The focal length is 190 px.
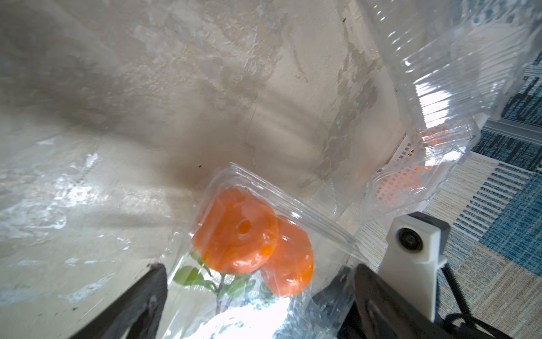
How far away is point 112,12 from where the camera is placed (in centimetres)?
8.5

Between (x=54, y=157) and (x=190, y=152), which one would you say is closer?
(x=54, y=157)

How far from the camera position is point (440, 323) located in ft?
0.601

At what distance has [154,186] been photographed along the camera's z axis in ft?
0.442

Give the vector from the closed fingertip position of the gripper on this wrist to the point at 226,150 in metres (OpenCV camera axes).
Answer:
(-0.030, -0.061, 0.063)

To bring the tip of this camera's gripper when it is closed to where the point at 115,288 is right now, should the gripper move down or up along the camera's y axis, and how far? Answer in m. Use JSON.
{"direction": "down", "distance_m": 0.045}

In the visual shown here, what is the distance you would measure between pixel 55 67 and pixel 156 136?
0.050 m

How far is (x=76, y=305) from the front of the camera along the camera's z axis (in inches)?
5.55

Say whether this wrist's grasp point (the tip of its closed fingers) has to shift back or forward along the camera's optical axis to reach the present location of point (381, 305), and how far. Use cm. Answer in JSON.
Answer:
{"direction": "back", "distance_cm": 1.7}

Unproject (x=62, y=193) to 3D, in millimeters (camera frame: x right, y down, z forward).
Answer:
(-111, 15, 105)

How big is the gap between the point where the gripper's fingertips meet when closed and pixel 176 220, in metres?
0.098

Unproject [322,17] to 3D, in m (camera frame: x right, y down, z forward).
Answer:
(0.050, -0.114, 0.156)

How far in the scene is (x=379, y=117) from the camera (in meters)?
0.321

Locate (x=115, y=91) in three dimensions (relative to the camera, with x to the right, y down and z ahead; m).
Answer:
(-0.076, -0.035, 0.098)

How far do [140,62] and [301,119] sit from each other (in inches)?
5.72

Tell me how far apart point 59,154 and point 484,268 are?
0.862 meters

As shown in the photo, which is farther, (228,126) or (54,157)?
(228,126)

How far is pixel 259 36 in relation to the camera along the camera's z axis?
0.131 m

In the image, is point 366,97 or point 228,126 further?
point 366,97

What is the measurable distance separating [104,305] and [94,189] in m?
0.108

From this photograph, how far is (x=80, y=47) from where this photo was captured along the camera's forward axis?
0.276 feet

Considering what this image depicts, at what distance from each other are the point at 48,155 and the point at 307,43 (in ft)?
0.598

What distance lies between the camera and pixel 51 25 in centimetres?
7.7

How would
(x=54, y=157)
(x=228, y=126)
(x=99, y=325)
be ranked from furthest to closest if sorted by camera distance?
(x=228, y=126) → (x=54, y=157) → (x=99, y=325)

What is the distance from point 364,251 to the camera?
2.306ft

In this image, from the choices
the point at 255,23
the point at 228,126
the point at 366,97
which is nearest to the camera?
the point at 255,23

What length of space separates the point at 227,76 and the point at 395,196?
47.6cm
